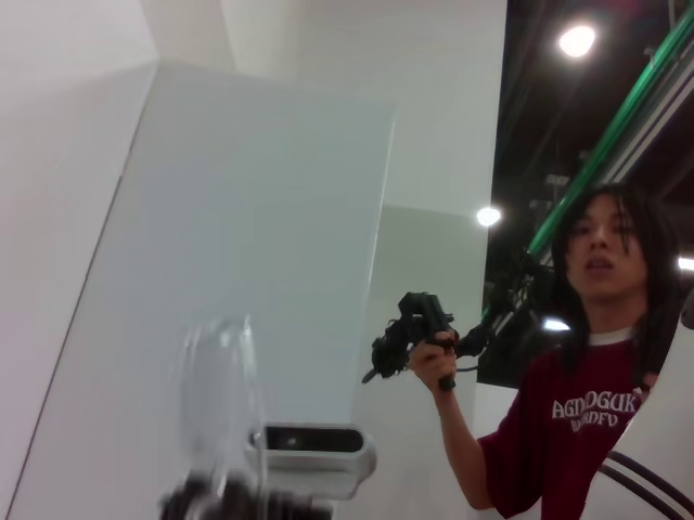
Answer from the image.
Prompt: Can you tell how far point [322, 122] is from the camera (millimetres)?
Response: 962 mm.

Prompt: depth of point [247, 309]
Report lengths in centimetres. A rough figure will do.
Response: 84 cm.

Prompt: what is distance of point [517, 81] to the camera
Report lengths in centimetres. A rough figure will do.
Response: 336 cm.

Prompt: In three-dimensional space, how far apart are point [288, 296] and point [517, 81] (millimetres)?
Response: 2849 mm.

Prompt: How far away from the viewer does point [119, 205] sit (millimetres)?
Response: 880 mm.

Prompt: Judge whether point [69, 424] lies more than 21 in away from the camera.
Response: Yes.

